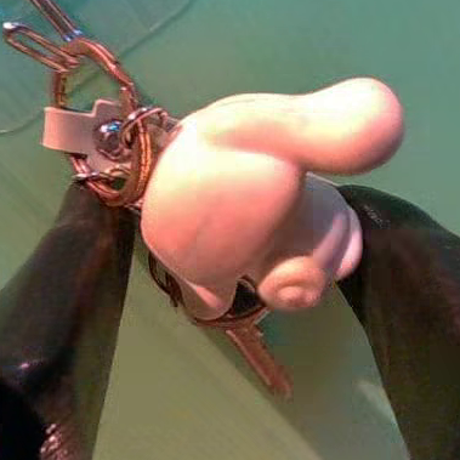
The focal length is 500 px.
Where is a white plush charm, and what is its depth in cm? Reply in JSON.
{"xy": [236, 206], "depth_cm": 7.3}
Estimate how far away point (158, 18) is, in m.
0.090
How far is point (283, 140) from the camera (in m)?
0.072
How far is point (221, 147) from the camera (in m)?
0.074
